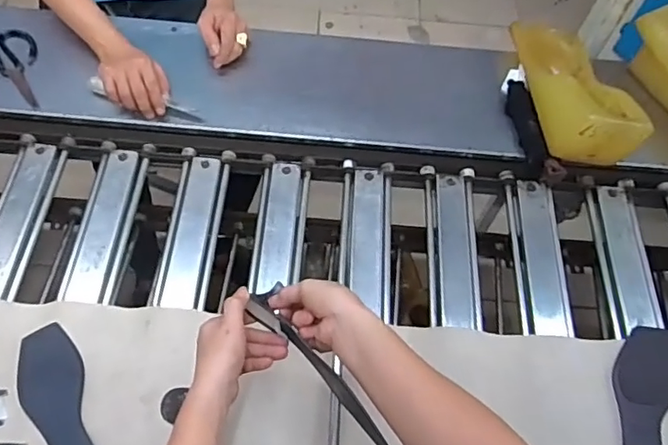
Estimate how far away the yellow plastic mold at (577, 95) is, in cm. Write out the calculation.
Edge pixels: (512, 24), (630, 154)
Actual size ≈ 28.8 cm
Apparent size = √((630 − 512)² + (154 − 24)²) = 176 px
Focal length ≈ 550 px
Depth = focal length × actual size ÷ apparent size = 550 × 28.8 ÷ 176 = 90.0 cm
